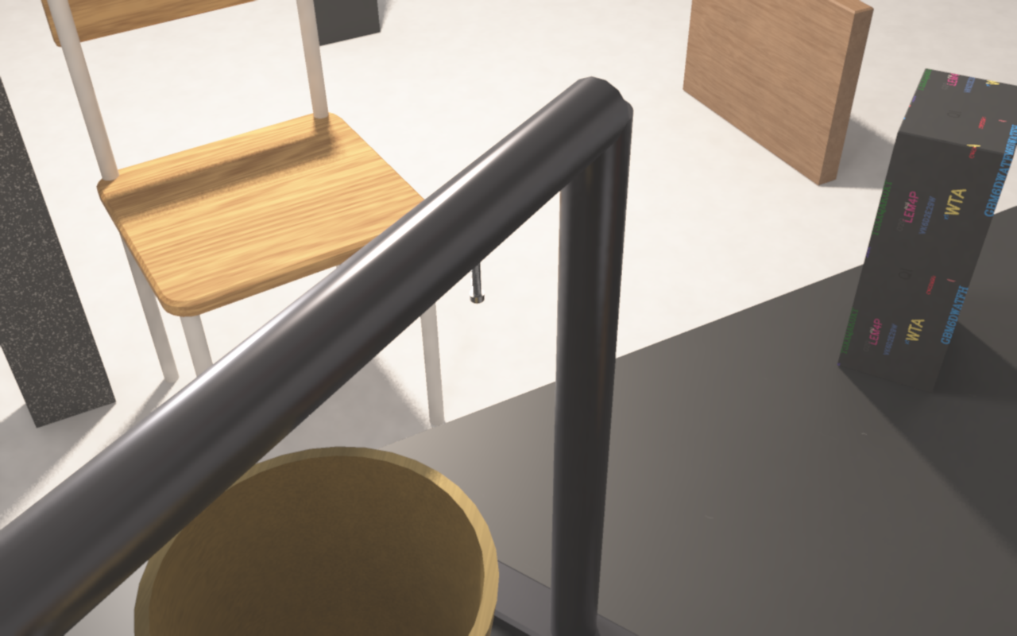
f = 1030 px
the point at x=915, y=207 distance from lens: 602 mm
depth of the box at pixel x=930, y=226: 604 mm
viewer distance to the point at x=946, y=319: 635 mm
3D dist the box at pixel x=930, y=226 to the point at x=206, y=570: 497 mm
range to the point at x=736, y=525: 592 mm
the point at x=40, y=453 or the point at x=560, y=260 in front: the point at x=560, y=260
